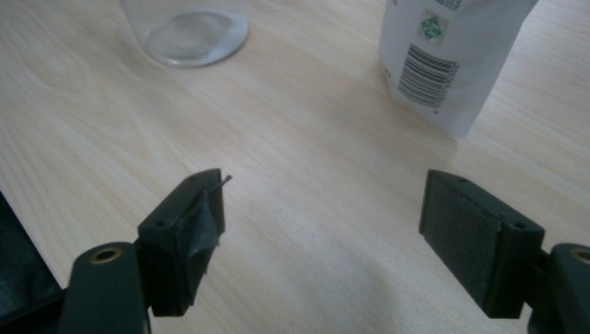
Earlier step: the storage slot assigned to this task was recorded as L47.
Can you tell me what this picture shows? A robot gripper's two dark jaws are open above a pale wood-grain table, with a clear container and a white package with a barcode near the top.
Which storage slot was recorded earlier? L47
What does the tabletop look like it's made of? Light wood or wood-look laminate
Work out how far the spot at pixel (x=432, y=92) is from the camera's viewpoint. A rough figure will do. Spell it out. Six inches.
Are the camera and the pouch at pixel (x=451, y=63) separated by more than 3.5 inches? Yep.
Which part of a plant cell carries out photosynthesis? The chloroplast
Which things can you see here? A white package with a barcode, a clear container, a pale table and two black gripper jaws.
